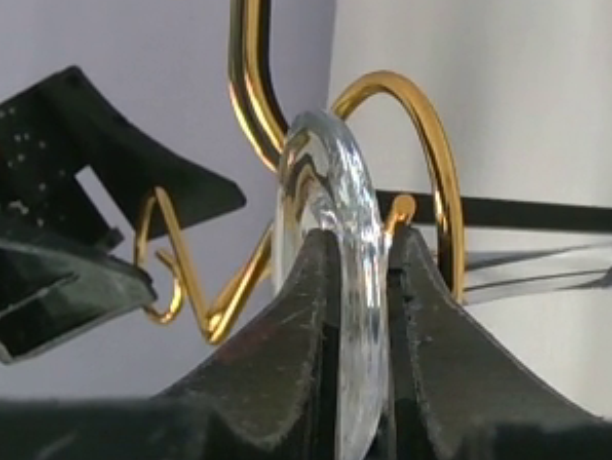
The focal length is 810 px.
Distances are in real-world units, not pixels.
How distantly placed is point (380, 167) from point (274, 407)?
66.9cm

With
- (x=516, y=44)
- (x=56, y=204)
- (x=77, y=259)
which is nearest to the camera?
(x=77, y=259)

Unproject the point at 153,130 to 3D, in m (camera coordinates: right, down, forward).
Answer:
(-0.154, -0.103, 0.833)

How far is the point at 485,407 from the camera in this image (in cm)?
7.4

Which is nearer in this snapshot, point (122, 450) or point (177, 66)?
point (122, 450)

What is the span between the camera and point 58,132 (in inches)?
16.57

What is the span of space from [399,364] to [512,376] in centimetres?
1.3

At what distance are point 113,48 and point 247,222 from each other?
0.23 m

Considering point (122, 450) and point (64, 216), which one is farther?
point (64, 216)

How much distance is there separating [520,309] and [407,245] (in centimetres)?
45.2

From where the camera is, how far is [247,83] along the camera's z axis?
0.25m

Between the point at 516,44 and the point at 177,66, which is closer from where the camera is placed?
the point at 516,44

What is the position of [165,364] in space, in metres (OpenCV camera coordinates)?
(-0.149, 0.142, 0.910)

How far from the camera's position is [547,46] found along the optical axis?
1.705 ft

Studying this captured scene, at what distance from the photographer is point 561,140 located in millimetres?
511

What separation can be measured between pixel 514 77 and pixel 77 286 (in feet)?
1.12

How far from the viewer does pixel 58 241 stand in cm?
35.1

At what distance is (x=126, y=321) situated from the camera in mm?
878

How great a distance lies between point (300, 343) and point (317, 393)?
0.01 metres

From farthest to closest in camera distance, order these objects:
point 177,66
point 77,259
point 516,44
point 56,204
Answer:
point 177,66
point 516,44
point 56,204
point 77,259

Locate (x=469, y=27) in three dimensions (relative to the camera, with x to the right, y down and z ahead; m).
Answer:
(0.126, -0.156, 0.602)

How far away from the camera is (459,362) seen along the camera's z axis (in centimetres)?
8.6

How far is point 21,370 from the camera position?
0.85 metres
